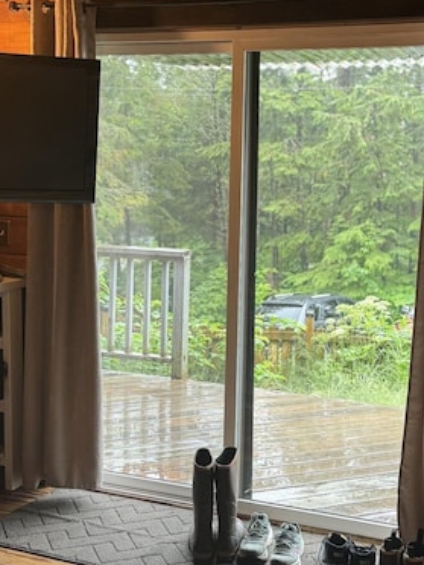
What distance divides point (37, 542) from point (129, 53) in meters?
1.97

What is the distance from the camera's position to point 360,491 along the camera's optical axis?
3.56 m

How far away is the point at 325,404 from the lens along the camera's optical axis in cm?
359

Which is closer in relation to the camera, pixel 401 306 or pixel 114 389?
pixel 401 306

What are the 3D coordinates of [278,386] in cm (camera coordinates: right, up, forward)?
(28, -42, 363)

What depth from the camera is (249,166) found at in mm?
3491

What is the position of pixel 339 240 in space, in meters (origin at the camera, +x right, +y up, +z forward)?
(0.50, 0.17, 3.41)

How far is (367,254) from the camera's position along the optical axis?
3375 millimetres

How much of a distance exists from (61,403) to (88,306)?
43cm

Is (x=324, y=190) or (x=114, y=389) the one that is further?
(x=114, y=389)

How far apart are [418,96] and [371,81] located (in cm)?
19

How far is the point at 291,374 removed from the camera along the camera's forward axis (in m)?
3.59

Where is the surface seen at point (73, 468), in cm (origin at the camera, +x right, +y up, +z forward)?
(-57, -77, 380)

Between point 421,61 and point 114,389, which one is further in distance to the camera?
point 114,389

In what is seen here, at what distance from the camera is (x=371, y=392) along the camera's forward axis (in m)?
3.50

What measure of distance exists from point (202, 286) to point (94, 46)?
1092 millimetres

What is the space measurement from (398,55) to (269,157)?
2.12ft

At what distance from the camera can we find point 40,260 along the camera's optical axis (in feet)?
12.2

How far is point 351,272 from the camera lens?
135 inches

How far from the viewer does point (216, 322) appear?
12.0 ft

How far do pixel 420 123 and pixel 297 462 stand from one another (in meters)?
1.47
